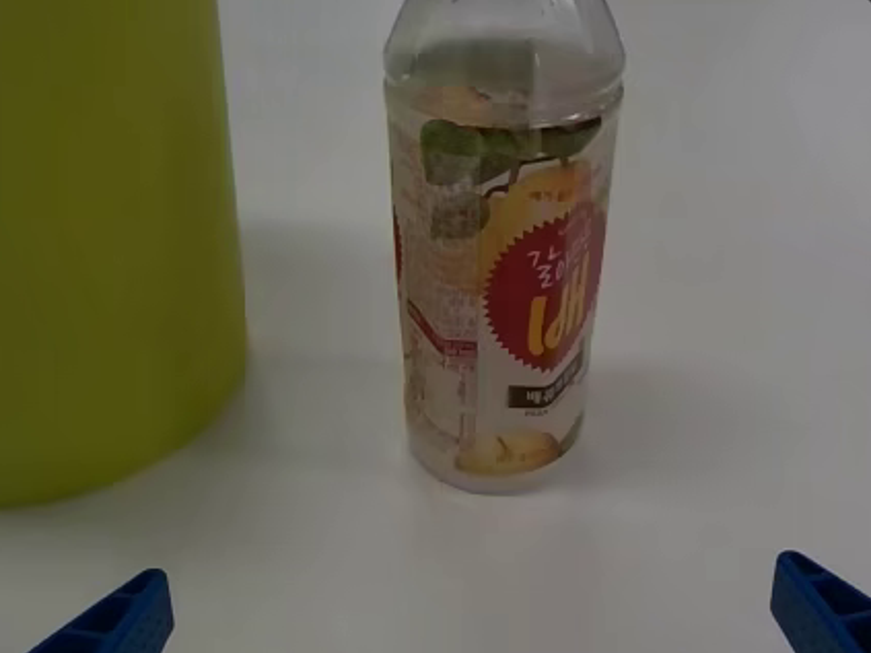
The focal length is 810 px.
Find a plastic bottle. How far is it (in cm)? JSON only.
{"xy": [505, 83], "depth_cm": 20.0}
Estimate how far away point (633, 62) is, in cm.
61.7
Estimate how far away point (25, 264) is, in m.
0.230
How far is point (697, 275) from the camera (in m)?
0.396
